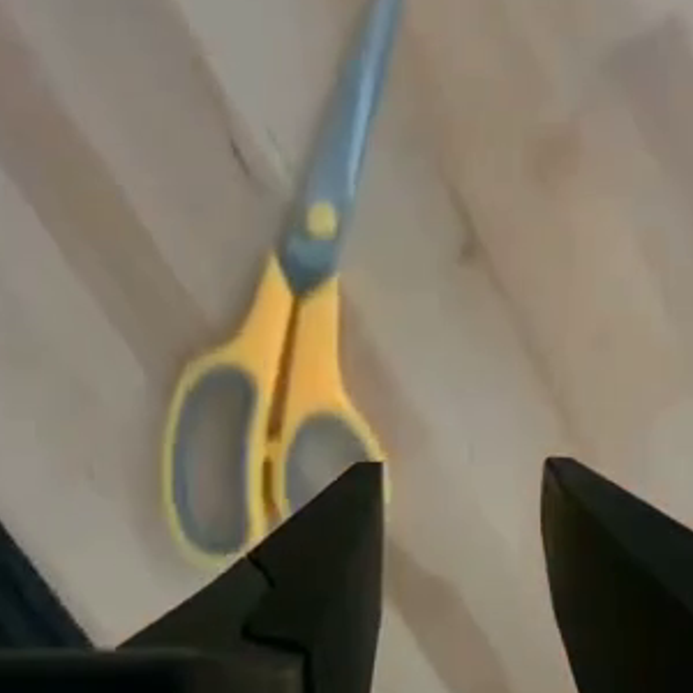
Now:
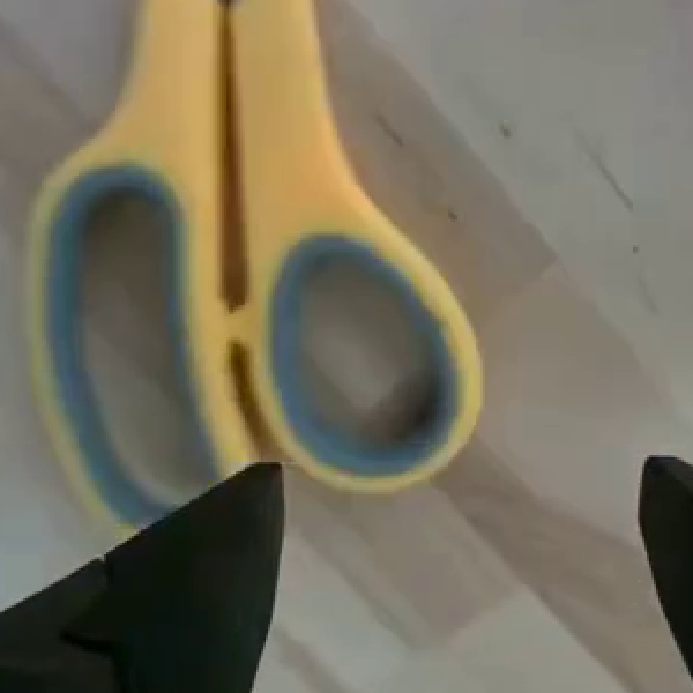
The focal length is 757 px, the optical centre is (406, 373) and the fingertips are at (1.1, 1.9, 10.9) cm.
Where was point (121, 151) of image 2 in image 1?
[234, 357]
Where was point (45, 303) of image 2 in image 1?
[176, 428]
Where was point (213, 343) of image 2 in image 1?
[257, 457]
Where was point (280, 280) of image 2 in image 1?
[297, 430]
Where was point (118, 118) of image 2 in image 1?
[238, 344]
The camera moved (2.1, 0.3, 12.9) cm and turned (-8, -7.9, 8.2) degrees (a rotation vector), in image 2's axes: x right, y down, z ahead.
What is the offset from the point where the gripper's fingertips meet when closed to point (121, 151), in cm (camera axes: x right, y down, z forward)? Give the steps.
In image 1: (234, 357)
Lens distortion: small
Corrected for the turn = (234, 357) rotated by (8, 7.9, -8.2) degrees = (332, 269)
Disparity in x = 332 − 121 = 211 px
Pixels from centre = 332 − 406 = -74 px
Depth = (focal length × move right − pixels from centre × move ahead) / disparity = (757 × 2.1 − (-74) × 12.9) / 211 = (1589.7 − (-954.6)) / 211 = 2544.3 / 211 = 12.1 cm
Right of the camera = (x − centre x) × depth / focal length = (121 − 406) × 12.1 / 757 = -4.6 cm
Down from the camera = (y − centre y) × depth / focal length = (151 − 373) × 12.1 / 757 = -3.5 cm
Offset = (right, down, depth) − fingertips = (-4.6, -3.5, 12.1) − (1.1, 1.9, 10.9) = (-5.7, -5.4, 1.2) cm
If I closed now, would that point be between the fingertips? no
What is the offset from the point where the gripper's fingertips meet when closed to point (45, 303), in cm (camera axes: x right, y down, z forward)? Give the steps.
In image 1: (176, 428)
Lens distortion: small
Corrected for the turn = (176, 428) rotated by (8, 7.9, -8.2) degrees = (289, 346)
Disparity in x = 289 − 45 = 244 px
Pixels from centre = 289 − 406 = -117 px
Depth = (focal length × move right − pixels from centre × move ahead) / disparity = (757 × 2.1 − (-117) × 12.9) / 244 = (1589.7 − (-1509.3)) / 244 = 3099 / 244 = 12.7 cm
Right of the camera = (x − centre x) × depth / focal length = (45 − 406) × 12.7 / 757 = -6.1 cm
Down from the camera = (y − centre y) × depth / focal length = (303 − 373) × 12.7 / 757 = -1.2 cm
Offset = (right, down, depth) − fingertips = (-6.1, -1.2, 12.7) − (1.1, 1.9, 10.9) = (-7.2, -3.1, 1.8) cm
If I closed now, would that point be between the fingertips? no
